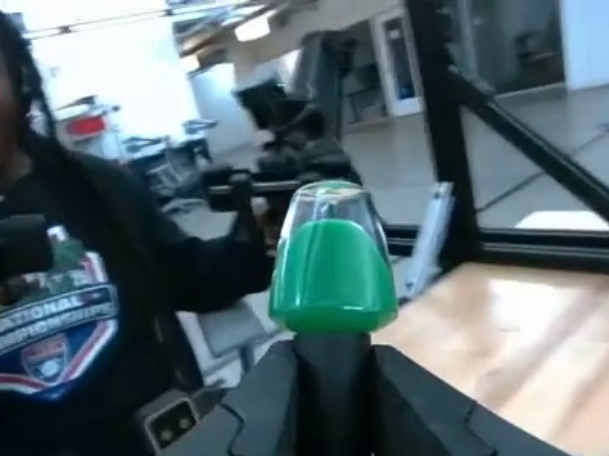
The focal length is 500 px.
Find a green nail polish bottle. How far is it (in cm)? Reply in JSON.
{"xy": [332, 277], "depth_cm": 9.5}
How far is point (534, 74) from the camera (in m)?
4.16
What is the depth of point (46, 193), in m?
0.55
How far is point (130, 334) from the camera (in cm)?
58.7
